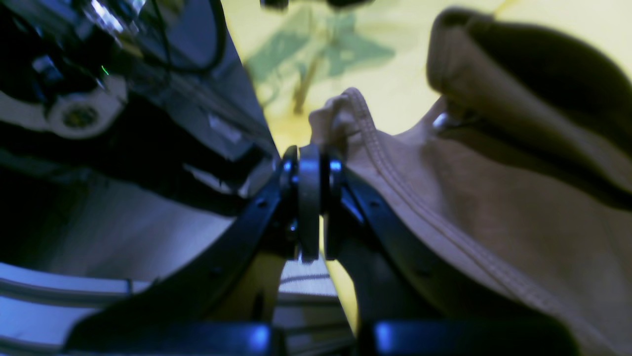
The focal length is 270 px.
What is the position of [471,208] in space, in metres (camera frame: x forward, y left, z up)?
(0.175, -0.100, -0.019)

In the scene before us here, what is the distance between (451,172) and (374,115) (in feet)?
0.318

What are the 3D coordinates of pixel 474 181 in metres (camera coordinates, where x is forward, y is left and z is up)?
(0.181, -0.106, -0.002)

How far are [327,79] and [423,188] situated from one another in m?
0.183

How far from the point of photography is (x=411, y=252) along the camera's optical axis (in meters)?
0.064

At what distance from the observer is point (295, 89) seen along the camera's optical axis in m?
0.329

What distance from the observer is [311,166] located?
0.096 m

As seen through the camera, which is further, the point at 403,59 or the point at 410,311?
the point at 403,59

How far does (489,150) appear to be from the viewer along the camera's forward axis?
185mm

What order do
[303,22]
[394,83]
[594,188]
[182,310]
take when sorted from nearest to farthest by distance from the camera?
[182,310], [594,188], [394,83], [303,22]

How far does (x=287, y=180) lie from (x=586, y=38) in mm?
255

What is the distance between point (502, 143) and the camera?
0.601 feet

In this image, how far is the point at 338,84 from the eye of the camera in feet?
0.976

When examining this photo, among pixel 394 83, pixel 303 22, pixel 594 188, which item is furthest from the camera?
pixel 303 22

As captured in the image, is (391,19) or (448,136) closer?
(448,136)

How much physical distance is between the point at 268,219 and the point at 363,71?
253 millimetres

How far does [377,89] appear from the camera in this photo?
0.269 m

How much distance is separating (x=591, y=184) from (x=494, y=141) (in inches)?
2.20

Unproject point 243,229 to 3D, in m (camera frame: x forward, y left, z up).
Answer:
(0.073, 0.020, -0.014)

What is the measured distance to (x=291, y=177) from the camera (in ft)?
0.316

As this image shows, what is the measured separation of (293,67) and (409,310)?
13.50 inches

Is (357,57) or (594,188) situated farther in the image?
(357,57)

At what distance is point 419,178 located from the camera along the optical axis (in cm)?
19.1
